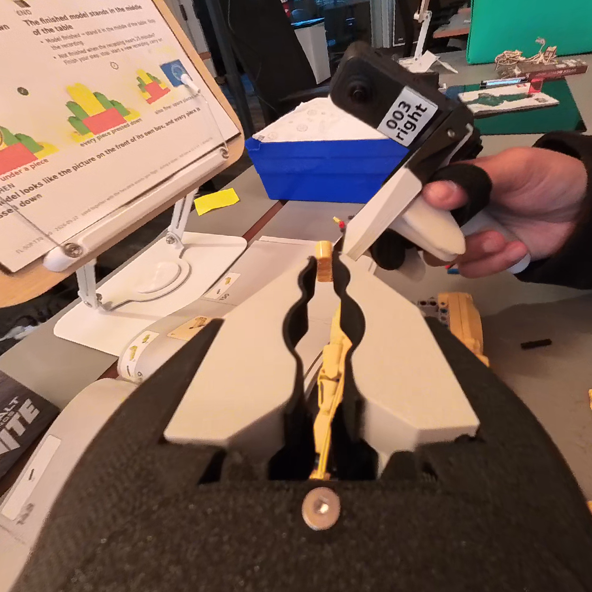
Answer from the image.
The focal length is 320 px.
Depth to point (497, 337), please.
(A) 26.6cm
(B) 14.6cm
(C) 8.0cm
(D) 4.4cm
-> A
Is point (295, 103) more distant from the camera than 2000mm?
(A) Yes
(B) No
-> B
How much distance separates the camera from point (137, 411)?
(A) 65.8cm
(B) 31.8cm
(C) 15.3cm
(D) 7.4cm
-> D
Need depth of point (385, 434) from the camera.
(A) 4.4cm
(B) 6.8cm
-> B
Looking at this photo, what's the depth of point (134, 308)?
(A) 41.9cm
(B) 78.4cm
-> A
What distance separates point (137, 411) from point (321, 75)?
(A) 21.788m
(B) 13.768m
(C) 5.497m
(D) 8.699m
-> C
